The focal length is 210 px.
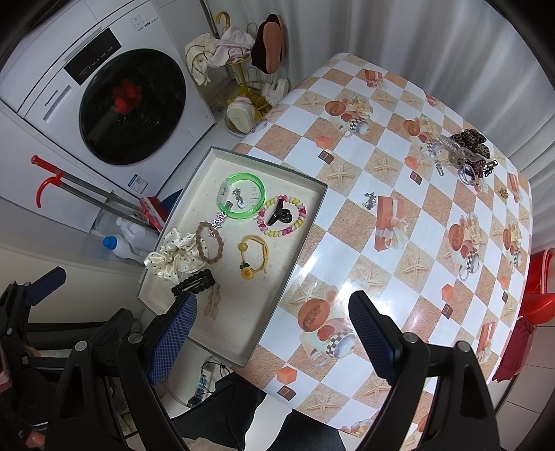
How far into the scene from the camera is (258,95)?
101.1 cm

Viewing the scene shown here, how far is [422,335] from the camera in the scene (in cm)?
26.1

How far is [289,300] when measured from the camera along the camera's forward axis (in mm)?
307

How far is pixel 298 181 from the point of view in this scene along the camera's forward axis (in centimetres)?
33.0

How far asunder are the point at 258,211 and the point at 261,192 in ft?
0.10

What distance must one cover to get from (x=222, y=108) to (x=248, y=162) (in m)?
1.07

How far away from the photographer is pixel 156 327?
0.08 meters

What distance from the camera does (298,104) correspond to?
1.261 feet

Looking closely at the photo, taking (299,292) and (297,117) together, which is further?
(297,117)

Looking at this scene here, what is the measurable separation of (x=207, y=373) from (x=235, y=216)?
0.82 m

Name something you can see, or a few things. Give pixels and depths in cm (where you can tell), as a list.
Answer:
- green bangle (245, 196)
- cream scrunchie (173, 255): 32.1 cm
- silver charm (369, 200): 32.5 cm
- shallow grey tray (276, 260): 31.6 cm
- yellow hair tie (253, 257)
- red stool (538, 295)

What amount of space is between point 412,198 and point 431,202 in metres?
0.04

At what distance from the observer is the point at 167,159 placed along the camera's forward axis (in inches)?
36.56

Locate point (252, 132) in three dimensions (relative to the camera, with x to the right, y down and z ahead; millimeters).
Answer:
(-39, -205, 384)

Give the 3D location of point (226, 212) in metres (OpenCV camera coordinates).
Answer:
(-0.070, -0.038, 0.322)

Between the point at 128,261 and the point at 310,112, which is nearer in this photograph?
the point at 310,112

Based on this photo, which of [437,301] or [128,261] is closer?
[437,301]

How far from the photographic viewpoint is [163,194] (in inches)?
40.33
